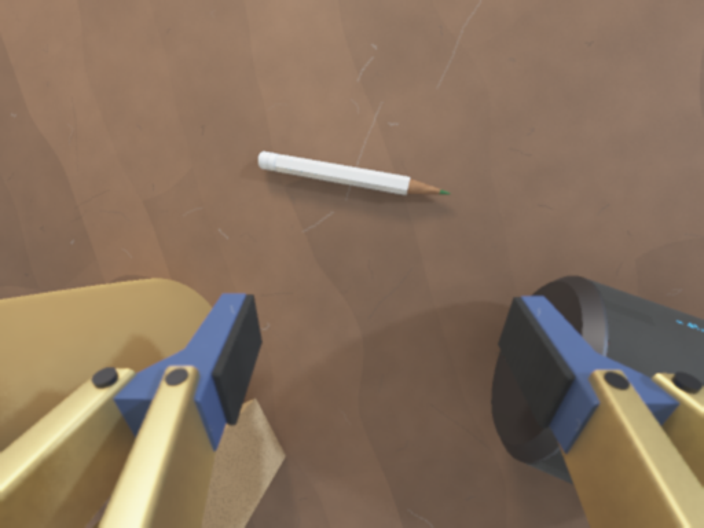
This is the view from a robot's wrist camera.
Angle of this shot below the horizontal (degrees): 78
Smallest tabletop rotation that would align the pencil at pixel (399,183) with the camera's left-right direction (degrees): 11
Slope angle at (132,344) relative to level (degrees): 89
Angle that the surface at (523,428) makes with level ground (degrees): 90
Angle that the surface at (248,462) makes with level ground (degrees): 90
